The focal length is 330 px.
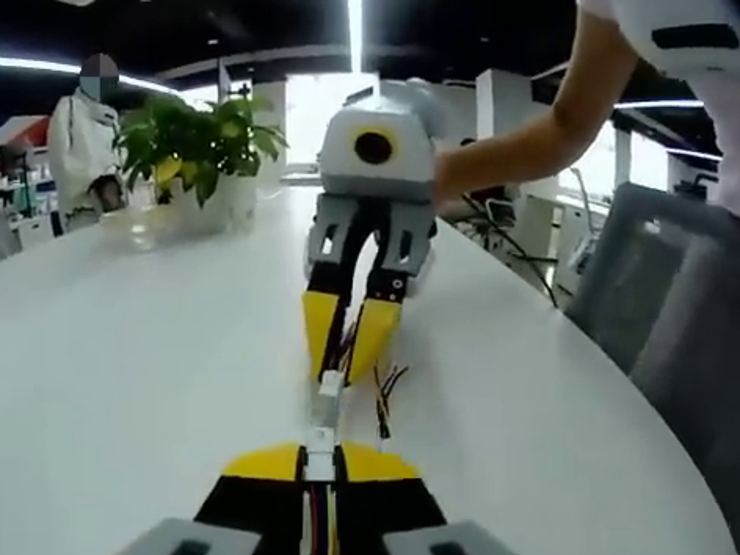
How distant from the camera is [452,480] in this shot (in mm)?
139

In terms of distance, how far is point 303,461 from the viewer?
99mm

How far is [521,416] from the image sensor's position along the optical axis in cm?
18.2

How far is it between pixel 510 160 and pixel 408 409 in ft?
0.974

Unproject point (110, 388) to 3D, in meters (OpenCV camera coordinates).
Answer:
(-0.181, 0.078, 0.170)

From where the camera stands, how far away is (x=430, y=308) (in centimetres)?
33.2

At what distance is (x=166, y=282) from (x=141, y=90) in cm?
643.7

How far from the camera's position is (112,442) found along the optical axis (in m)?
0.127

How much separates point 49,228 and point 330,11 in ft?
13.531

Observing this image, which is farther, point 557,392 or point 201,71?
point 201,71

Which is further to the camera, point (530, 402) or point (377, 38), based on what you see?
point (377, 38)

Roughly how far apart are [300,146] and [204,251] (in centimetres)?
531.4

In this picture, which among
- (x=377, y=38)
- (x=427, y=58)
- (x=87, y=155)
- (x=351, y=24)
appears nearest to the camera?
(x=87, y=155)

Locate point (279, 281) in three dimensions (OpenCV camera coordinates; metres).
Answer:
(-0.108, 0.004, 0.387)

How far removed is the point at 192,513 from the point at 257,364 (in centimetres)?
12.8

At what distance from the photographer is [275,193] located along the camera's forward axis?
1440mm

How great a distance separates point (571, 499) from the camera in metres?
0.117

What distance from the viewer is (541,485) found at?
130 millimetres

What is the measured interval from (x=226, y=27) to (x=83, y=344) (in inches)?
197.77

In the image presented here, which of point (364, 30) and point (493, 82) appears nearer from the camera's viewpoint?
point (364, 30)

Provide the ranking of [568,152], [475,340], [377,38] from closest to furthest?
1. [475,340]
2. [568,152]
3. [377,38]

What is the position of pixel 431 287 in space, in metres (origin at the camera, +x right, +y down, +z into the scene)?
(0.073, 0.012, 0.386)

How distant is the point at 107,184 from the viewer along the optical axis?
97.1 cm
